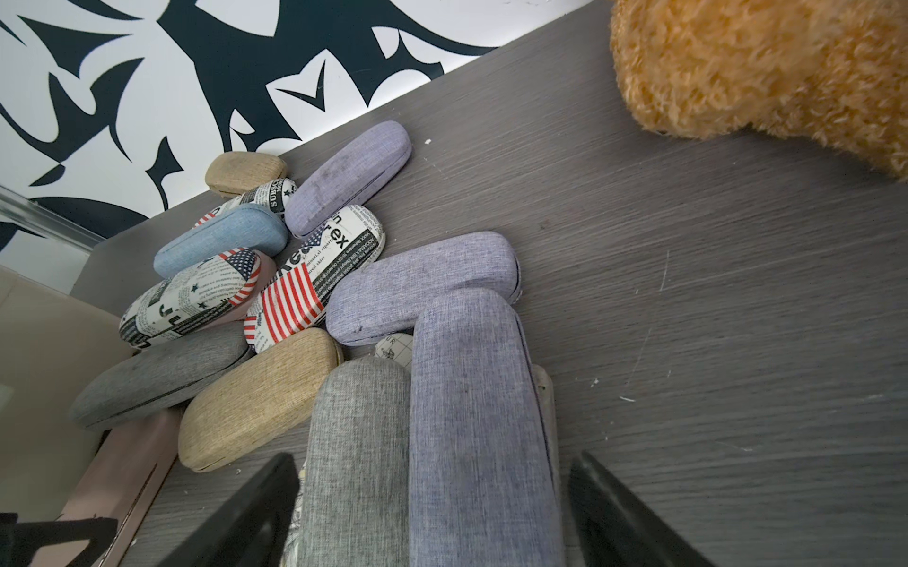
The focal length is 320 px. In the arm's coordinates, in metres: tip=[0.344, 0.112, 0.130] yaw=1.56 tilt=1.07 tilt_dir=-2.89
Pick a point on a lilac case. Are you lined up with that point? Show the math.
Lilac case: at (477, 417)
Spot straight below the gripper: (489, 475)
Offset right in the image ≈ -0.004 m
Offset up in the image ≈ 0.022 m
Image right, in the arm's axes = (cos(yaw), sin(yaw)) = (cos(1.56), sin(1.56)) = (0.011, 1.000)
Image up, in the arm's axes = (-sin(yaw), cos(yaw)) = (-1.000, 0.011)
Move = offset right × image right + offset up × image up = -0.004 × (0.011, 1.000) + 0.022 × (-1.000, 0.011) = (-0.022, -0.004) m
Target = tip + move = (0.344, 0.112) + (-0.022, -0.004) = (0.322, 0.108) m
Distance to move = √((-0.022)² + (-0.004)²) = 0.022 m
Lined up (within 0.02 m)? 0.022 ≥ 0.02, so no
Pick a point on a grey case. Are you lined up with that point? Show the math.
Grey case: at (359, 467)
Spot straight below the gripper: (489, 475)
Offset right in the image ≈ -0.065 m
Offset up in the image ≈ 0.003 m
Image right, in the arm's axes = (cos(yaw), sin(yaw)) = (cos(1.56), sin(1.56)) = (0.011, 1.000)
Image up, in the arm's axes = (-sin(yaw), cos(yaw)) = (-1.000, 0.011)
Move = offset right × image right + offset up × image up = -0.065 × (0.011, 1.000) + 0.003 × (-1.000, 0.011) = (-0.004, -0.065) m
Target = tip + move = (0.344, 0.112) + (-0.004, -0.065) = (0.340, 0.047) m
Distance to move = √((-0.004)² + (-0.065)²) = 0.065 m
Lined up (within 0.02 m)? 0.065 ≥ 0.02, so no
